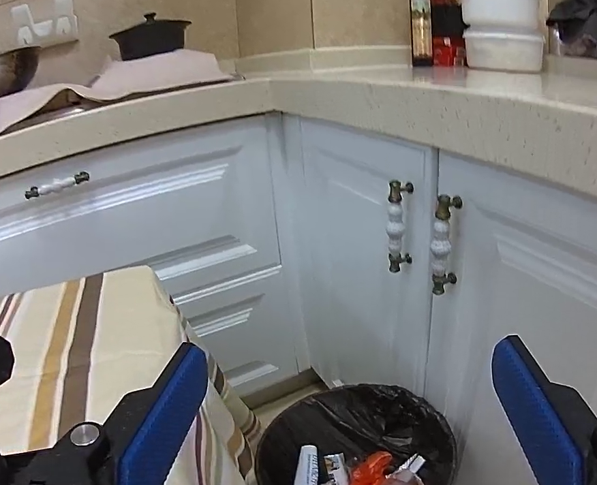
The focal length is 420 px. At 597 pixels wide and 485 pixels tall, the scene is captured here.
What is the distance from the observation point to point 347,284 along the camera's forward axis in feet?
2.30

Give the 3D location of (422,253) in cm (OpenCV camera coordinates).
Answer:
(14.9, 1.4, 48.8)

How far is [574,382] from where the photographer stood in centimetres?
31.9

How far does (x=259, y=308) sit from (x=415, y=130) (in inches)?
23.19

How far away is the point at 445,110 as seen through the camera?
35.4 centimetres

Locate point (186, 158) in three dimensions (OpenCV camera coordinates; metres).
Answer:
(-0.198, -0.146, 0.706)

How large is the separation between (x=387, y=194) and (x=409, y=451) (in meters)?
0.38

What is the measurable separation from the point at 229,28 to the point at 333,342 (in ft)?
3.18

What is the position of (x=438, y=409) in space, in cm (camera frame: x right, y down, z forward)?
(20.0, 24.7, 55.3)

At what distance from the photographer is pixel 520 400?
0.09 meters

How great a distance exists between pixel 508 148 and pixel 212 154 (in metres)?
0.54

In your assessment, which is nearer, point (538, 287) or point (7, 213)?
point (538, 287)

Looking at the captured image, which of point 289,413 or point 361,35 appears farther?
point 361,35

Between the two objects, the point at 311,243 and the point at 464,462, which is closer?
the point at 464,462

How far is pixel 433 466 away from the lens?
0.50 metres

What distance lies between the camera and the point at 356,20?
0.81 meters

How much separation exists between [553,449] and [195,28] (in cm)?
131.2

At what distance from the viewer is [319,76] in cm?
61.3

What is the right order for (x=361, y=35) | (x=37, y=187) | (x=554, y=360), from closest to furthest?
(x=554, y=360), (x=37, y=187), (x=361, y=35)

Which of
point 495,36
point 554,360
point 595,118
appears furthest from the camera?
point 495,36

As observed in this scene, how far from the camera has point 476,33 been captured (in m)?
0.72

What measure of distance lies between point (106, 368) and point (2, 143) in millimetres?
426

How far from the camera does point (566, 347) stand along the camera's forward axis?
0.32 meters
